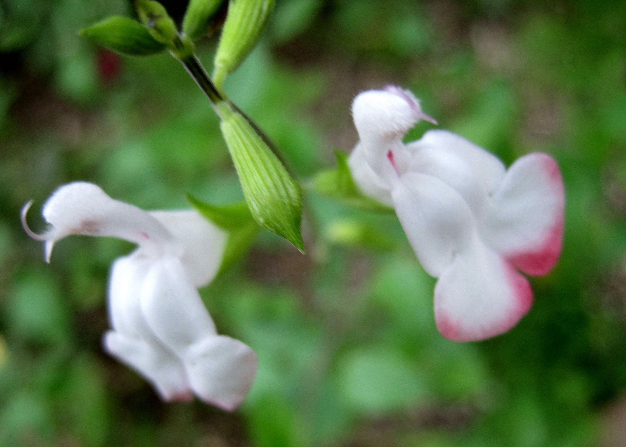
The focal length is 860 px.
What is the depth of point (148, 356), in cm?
7.4
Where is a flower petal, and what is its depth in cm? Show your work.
Position in the image: (196, 336)
Opposite edges: (150, 269), (240, 402)
Size in the image = sqrt((240 - 150)**2 + (402 - 269)**2) = 161 px
True size ~ 1.3 cm
Distance from the camera = focal length * true size / size in the image = 860 * 1.3 / 161 = 6.9 cm
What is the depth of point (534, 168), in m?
0.067
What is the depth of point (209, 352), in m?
0.068
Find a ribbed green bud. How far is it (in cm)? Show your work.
Position in the image: (262, 178)
Opposite edges: (222, 102), (302, 251)
Size in the image = sqrt((302 - 222)**2 + (251 - 102)**2) = 169 px
True size ~ 1.2 cm
Distance from the camera = focal length * true size / size in the image = 860 * 1.2 / 169 = 6.1 cm
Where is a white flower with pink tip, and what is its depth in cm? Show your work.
Position in the image: (461, 212)
Opposite edges: (363, 92), (531, 304)
Size in the image = sqrt((531 - 363)**2 + (304 - 92)**2) = 270 px
True size ~ 2.1 cm
Distance from the camera = focal length * true size / size in the image = 860 * 2.1 / 270 = 6.7 cm
